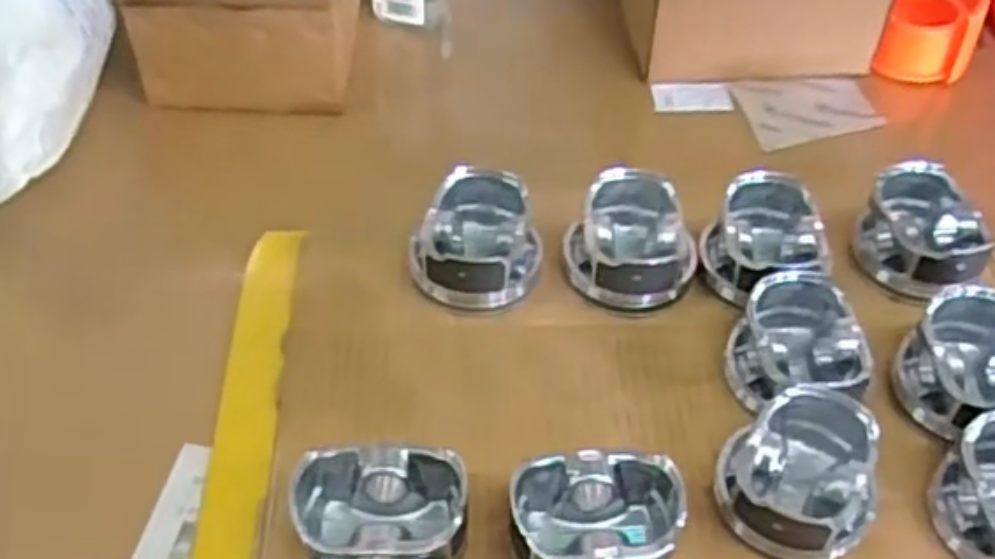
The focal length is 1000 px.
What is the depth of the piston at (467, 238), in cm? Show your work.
Edge pixels: (474, 165), (474, 311)
Actual size ~ 9.3 cm
Apparent size = 311 - 165 = 146 px
Depth = focal length * actual size / apparent size = 1000 * 9.3 / 146 = 63.7 cm
